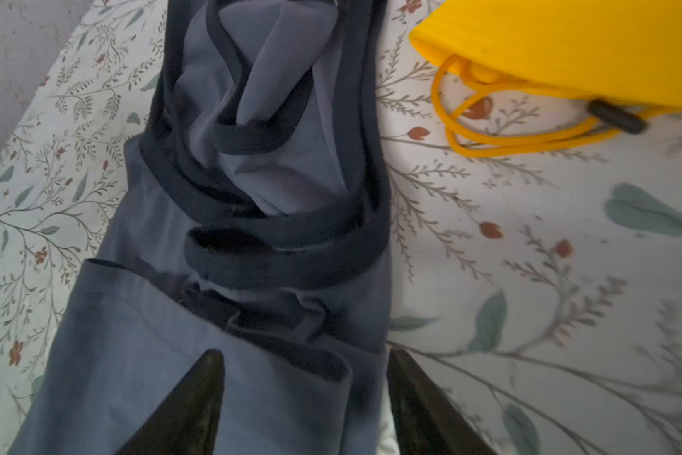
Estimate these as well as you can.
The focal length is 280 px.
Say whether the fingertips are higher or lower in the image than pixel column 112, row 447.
higher
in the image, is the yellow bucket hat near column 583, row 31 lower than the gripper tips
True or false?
false
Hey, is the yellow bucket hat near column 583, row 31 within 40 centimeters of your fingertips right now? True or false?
true
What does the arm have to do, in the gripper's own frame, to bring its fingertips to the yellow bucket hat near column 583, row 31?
12.6 centimeters to the right, 9.9 centimeters up and 8.5 centimeters forward
